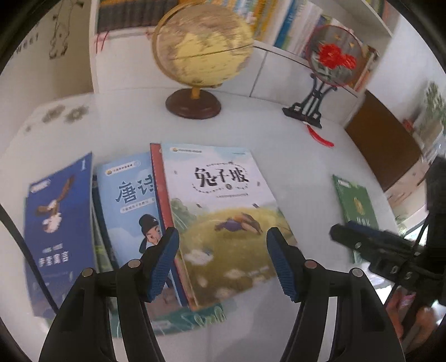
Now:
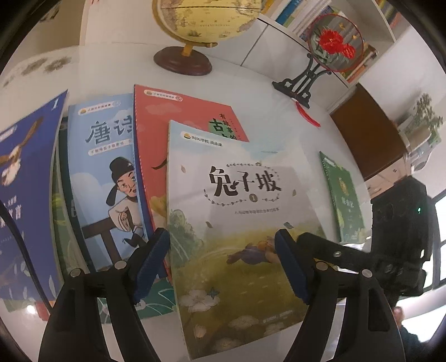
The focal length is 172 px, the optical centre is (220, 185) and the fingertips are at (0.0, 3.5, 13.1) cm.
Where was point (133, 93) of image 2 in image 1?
[150, 152]
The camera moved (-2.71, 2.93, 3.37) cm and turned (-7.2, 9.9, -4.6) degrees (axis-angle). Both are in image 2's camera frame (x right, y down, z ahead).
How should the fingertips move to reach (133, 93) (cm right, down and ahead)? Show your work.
In image 1: (150, 152)
Lens distortion: too large to triangulate
Depth ≈ 17.7 cm
Right of the camera ≈ -11.3 cm
Down from the camera ≈ -11.9 cm
Offset = (right, down, depth) − fingertips = (-11.3, -11.9, 17.7) − (0.0, 3.5, 13.1) = (-11.3, -15.4, 4.6) cm
Between the fingers? no
